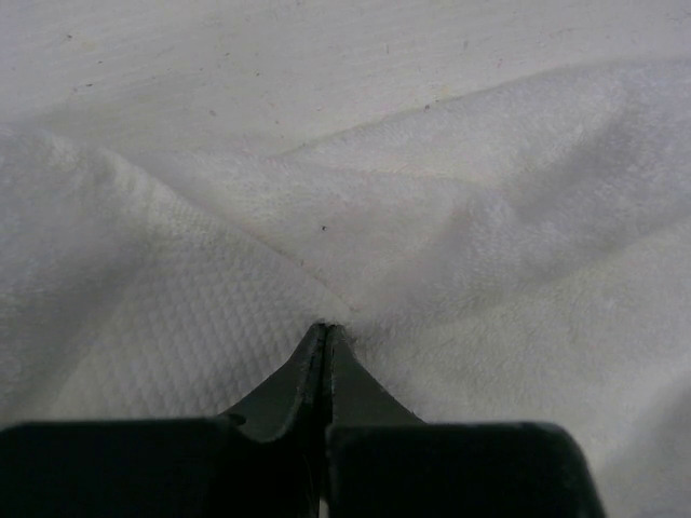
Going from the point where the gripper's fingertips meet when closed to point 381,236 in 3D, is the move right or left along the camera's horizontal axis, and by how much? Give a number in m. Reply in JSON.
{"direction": "right", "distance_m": 0.018}

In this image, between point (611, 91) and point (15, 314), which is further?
point (611, 91)

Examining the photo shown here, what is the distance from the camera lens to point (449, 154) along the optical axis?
0.154 meters

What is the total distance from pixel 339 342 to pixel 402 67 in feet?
0.333

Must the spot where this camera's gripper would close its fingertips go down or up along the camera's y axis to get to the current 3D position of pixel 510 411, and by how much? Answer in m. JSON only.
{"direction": "down", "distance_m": 0.029}

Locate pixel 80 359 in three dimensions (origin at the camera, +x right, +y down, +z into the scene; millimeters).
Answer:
(-92, 33, 141)

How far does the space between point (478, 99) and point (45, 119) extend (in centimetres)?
16.0

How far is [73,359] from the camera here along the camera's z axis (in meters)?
0.141

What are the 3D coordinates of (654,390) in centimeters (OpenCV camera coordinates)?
(11.5, 4.8, 15.8)

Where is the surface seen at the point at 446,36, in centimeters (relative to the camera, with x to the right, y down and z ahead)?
(3.4, -8.3, 15.2)

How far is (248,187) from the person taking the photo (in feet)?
0.468

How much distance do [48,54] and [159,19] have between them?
0.042 metres

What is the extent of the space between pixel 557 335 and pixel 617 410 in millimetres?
38

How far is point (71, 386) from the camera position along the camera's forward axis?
0.461 feet

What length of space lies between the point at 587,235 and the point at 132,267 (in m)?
0.160

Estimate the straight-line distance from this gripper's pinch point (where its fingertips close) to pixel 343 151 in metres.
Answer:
0.065

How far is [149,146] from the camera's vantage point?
0.154m

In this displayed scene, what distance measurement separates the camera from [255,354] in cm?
14.2

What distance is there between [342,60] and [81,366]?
0.461 feet

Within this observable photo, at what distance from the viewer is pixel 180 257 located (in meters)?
0.142

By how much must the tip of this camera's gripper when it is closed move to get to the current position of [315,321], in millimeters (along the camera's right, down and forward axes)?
(-4, -4, -3)

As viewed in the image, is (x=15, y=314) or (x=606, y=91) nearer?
(x=15, y=314)

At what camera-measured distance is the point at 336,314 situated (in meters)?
0.147

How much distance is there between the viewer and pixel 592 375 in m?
0.154
